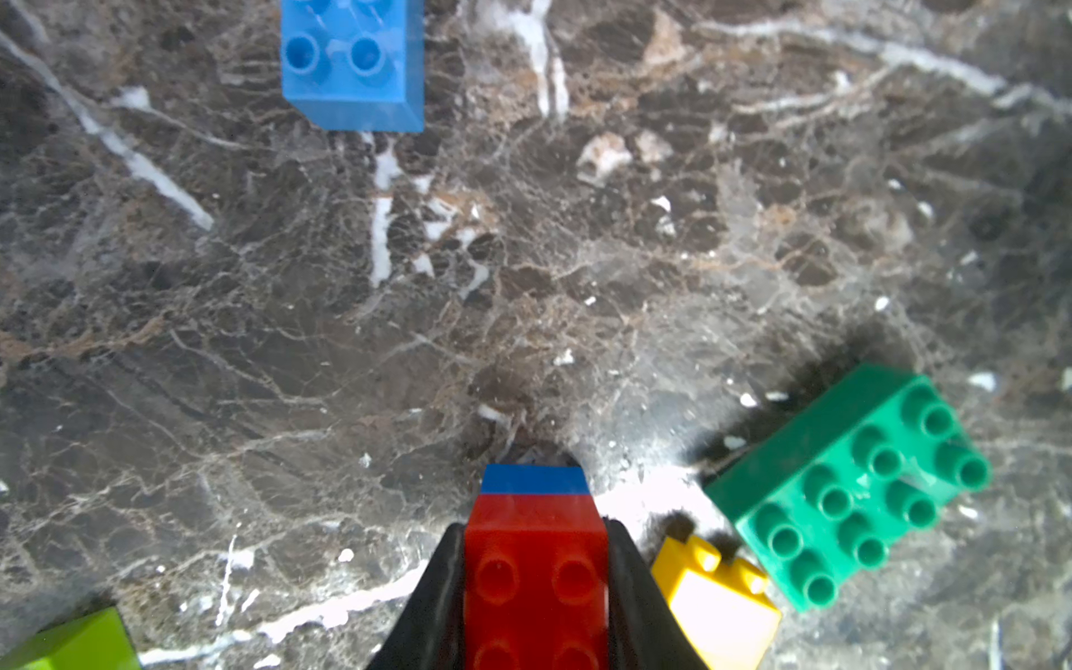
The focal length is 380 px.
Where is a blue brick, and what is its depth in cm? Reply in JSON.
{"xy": [522, 480], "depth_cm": 10.9}
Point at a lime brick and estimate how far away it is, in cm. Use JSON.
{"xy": [854, 478], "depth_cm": 10.2}
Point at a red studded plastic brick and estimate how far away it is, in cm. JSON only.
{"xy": [534, 538], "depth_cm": 8.0}
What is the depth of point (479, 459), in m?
0.12
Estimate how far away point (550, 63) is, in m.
0.11
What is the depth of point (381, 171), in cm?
11.6
